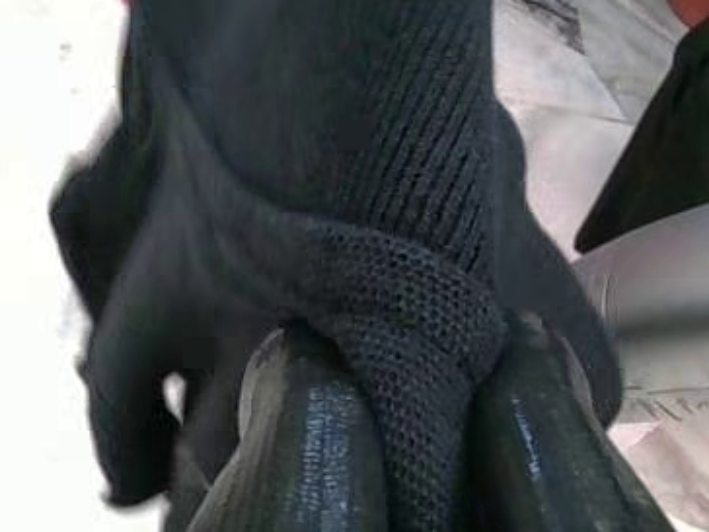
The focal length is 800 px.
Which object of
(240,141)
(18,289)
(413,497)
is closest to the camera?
(413,497)

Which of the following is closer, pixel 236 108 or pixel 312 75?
pixel 312 75

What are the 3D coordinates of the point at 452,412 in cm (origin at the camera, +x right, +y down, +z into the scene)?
(0.9, 1.3, 6.9)

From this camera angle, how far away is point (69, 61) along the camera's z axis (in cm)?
112.7

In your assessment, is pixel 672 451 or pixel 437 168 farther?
pixel 672 451

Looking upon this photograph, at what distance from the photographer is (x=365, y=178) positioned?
0.081 meters

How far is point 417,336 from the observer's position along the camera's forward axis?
7.2 centimetres

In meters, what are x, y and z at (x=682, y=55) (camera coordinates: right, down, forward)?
(0.291, -0.187, 0.707)

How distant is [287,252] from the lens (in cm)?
8.6

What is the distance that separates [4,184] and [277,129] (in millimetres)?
1002

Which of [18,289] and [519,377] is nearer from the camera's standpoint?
[519,377]

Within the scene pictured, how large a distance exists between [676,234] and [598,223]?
500 mm

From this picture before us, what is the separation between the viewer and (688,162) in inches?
27.15

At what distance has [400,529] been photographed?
0.064 metres

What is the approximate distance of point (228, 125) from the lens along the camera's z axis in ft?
0.374

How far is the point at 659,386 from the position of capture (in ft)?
1.283

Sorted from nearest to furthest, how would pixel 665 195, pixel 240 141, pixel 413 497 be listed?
pixel 413 497 < pixel 240 141 < pixel 665 195

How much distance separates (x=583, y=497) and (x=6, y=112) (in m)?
1.128

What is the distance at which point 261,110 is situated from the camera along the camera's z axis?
10.0 cm

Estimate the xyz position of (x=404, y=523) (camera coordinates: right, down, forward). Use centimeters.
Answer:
(0.4, 2.1, 6.5)

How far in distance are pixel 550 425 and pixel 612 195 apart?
806mm

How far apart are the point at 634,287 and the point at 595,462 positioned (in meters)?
0.348
